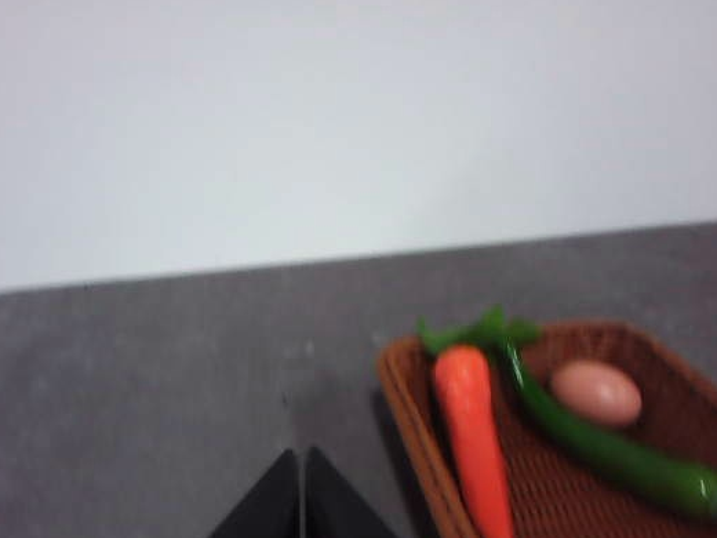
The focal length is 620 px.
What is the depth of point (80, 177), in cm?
69.7
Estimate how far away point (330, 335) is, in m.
0.610
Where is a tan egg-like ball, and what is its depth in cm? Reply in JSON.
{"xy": [593, 389], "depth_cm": 42.1}
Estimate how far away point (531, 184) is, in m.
0.753
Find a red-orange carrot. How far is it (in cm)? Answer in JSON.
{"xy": [462, 384], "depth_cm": 40.4}
